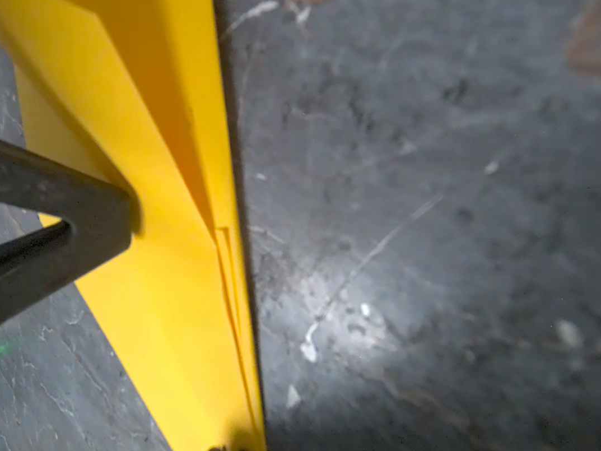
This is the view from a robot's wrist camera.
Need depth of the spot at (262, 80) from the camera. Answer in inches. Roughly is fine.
3 in
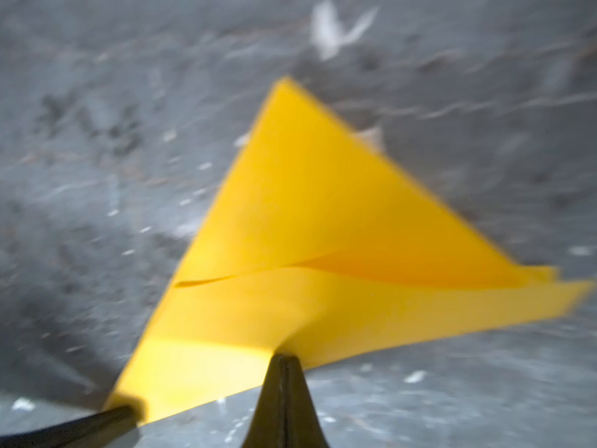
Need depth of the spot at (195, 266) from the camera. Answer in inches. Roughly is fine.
3 in
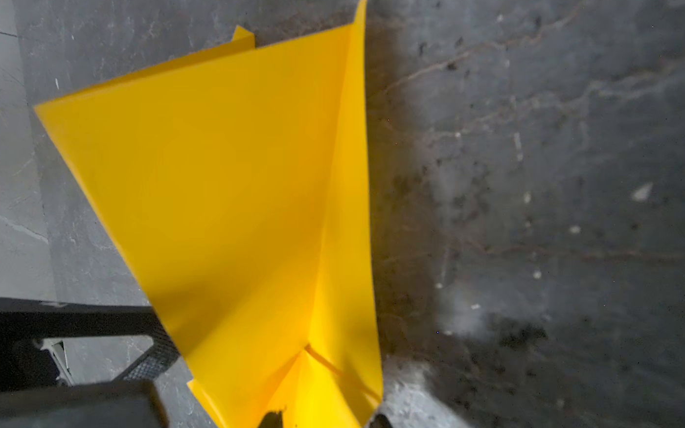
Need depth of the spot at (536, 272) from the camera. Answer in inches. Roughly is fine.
3 in
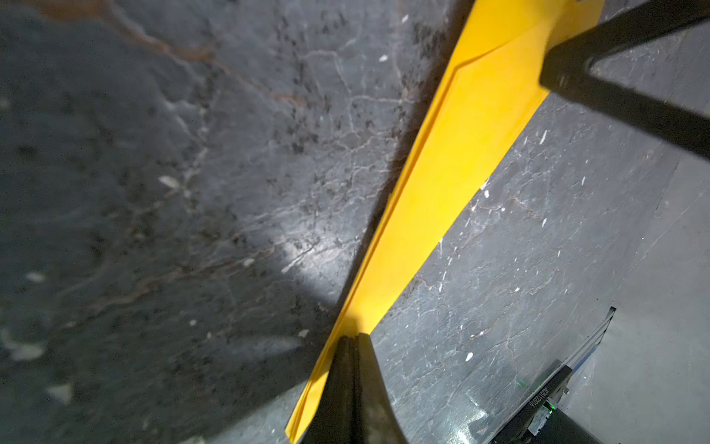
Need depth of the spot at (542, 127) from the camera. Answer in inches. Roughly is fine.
5 in
